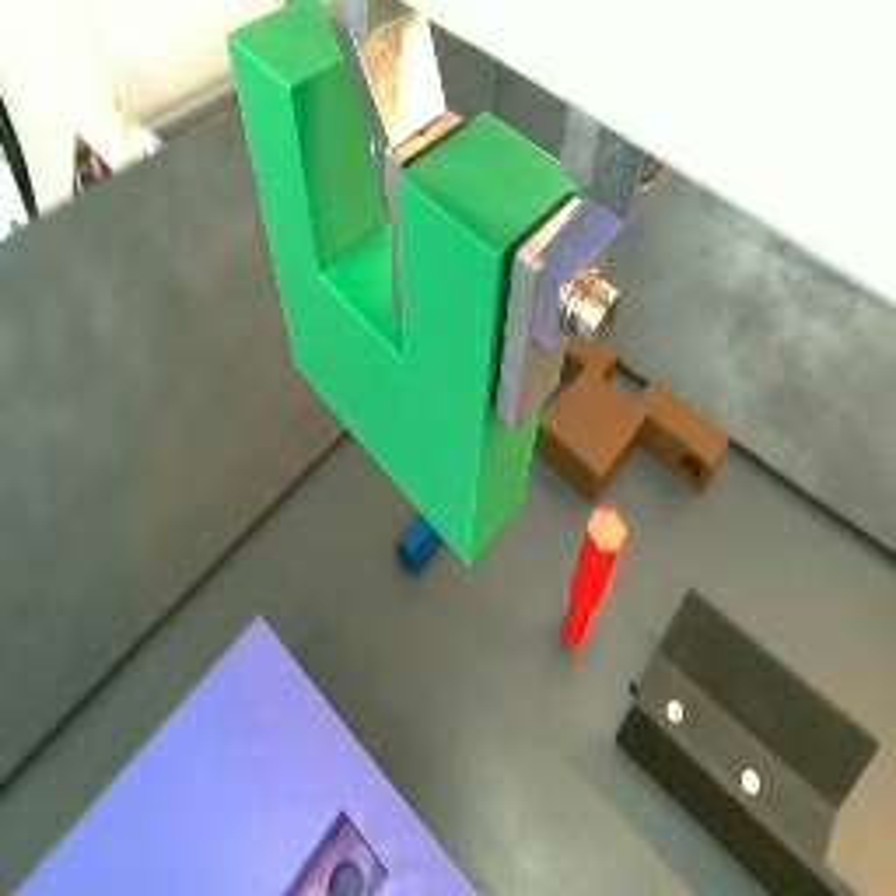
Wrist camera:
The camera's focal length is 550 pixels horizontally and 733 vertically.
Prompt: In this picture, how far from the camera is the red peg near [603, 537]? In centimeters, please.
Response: 30.9

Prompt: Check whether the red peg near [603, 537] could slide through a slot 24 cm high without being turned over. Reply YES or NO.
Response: YES

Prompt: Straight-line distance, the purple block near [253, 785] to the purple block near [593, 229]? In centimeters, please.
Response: 27.1

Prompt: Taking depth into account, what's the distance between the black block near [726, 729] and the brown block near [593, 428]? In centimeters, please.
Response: 18.4

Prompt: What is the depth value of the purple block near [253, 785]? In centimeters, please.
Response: 28.6

